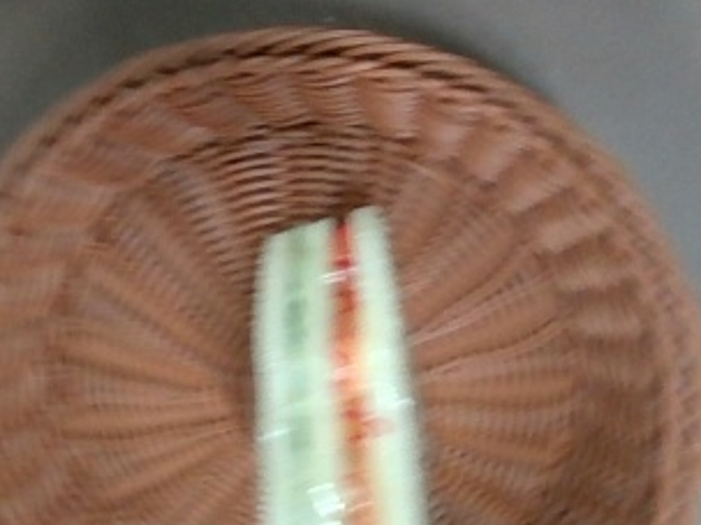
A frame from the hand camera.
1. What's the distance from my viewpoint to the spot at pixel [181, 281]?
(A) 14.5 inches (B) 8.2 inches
(A) 14.5 inches
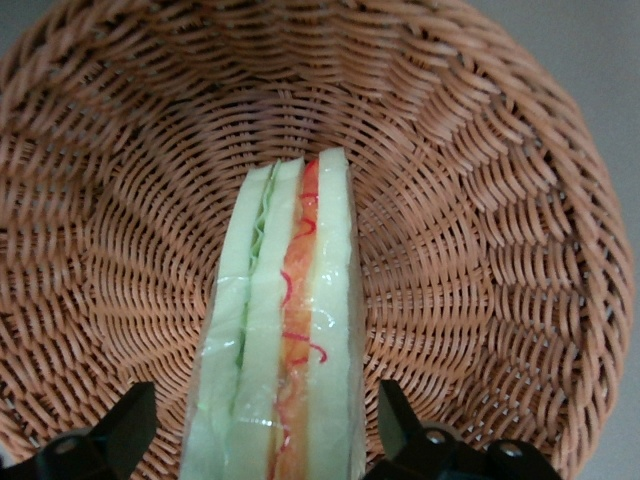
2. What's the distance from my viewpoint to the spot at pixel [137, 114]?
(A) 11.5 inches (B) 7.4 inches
(B) 7.4 inches
